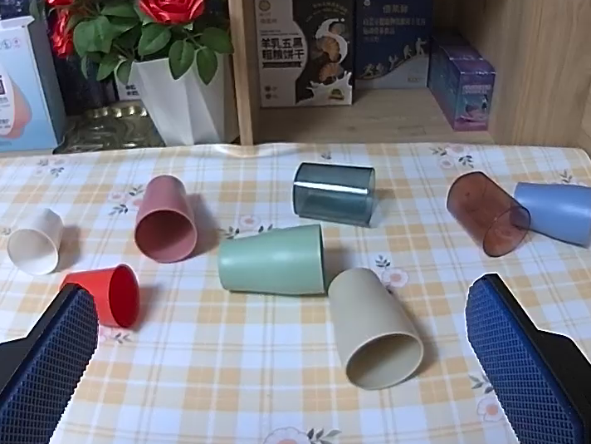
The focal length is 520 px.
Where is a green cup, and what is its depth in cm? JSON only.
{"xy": [278, 261], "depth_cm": 49.1}
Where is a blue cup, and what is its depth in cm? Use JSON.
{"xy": [559, 208], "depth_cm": 53.4}
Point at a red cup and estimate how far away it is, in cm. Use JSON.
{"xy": [112, 287], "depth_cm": 47.2}
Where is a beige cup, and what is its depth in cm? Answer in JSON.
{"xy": [384, 358], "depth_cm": 43.1}
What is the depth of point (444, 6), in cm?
97.5
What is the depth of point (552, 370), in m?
0.075
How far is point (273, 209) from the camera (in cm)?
64.7
